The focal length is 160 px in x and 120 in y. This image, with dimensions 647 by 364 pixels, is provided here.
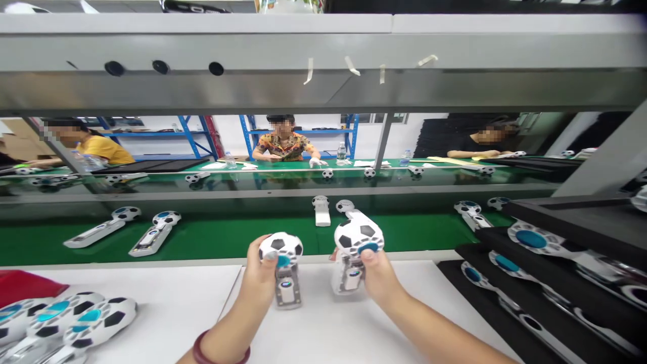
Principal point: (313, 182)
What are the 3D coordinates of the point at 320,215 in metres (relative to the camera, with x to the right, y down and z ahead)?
(0.024, 0.141, 0.514)

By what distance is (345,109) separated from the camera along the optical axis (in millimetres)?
1216

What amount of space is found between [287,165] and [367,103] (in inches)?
32.72

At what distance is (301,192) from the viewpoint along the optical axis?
1.377m

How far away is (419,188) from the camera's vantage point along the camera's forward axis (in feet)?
2.478

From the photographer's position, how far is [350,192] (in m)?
1.153

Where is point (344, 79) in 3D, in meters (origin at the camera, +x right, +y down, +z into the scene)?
(0.203, -0.873, 1.011)

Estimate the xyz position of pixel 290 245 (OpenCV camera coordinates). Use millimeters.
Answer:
(-32, 117, 225)

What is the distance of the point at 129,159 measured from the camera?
156.4cm

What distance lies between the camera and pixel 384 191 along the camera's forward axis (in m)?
0.977

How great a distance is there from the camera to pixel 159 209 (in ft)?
3.262

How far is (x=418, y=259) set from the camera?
1.183 ft

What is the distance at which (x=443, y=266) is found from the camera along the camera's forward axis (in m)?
0.338
